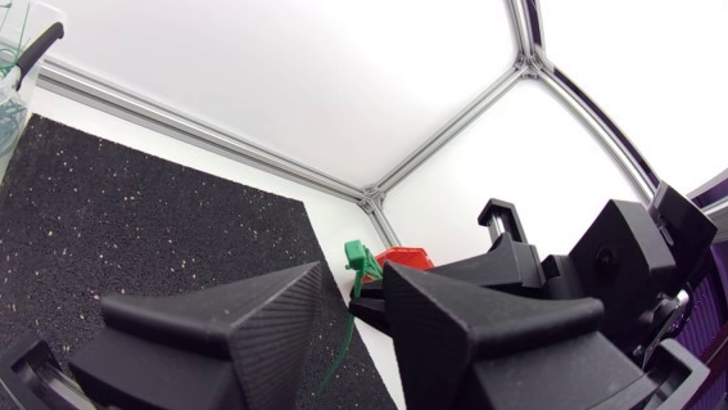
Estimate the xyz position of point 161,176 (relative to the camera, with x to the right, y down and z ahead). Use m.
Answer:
(-0.315, -0.040, 0.373)

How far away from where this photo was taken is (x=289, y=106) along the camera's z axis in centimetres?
59.2

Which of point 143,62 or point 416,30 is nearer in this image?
point 143,62

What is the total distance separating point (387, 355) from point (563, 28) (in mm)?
890

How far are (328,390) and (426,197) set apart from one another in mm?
682

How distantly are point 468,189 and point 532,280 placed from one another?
77.9 centimetres

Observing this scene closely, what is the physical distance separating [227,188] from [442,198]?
25.38 inches

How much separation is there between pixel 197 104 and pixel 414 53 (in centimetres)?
49.7

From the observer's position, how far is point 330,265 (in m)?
0.62

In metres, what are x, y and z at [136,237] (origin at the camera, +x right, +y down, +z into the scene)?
(-0.285, 0.045, 0.284)

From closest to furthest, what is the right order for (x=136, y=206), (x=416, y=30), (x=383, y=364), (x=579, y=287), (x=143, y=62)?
(x=579, y=287), (x=136, y=206), (x=143, y=62), (x=383, y=364), (x=416, y=30)

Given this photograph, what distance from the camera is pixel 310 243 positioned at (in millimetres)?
597

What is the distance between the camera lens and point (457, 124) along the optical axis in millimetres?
876

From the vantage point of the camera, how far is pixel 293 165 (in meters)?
0.70

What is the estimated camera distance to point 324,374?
39.2 cm

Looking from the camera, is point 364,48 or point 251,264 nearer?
point 251,264

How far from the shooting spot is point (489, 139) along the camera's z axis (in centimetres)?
84.3

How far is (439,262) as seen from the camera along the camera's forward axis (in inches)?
34.11

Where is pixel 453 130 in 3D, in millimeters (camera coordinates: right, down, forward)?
(291, -237, 886)

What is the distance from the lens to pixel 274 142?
65.4 cm

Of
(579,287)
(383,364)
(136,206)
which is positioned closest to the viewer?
(579,287)

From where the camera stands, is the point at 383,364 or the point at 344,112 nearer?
the point at 383,364

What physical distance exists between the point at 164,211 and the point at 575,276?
1.486 feet
